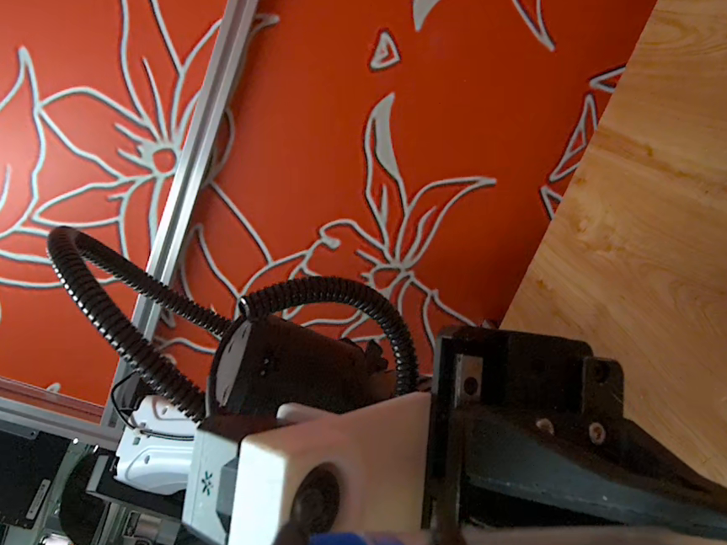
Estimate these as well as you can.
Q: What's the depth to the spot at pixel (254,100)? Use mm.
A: 644 millimetres.
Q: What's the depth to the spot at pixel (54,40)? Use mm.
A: 601 millimetres.
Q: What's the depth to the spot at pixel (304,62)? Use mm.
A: 635 millimetres.
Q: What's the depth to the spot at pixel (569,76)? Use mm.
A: 665 millimetres.
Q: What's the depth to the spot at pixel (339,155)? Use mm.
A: 675 millimetres.
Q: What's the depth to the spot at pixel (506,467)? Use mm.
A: 171 millimetres.
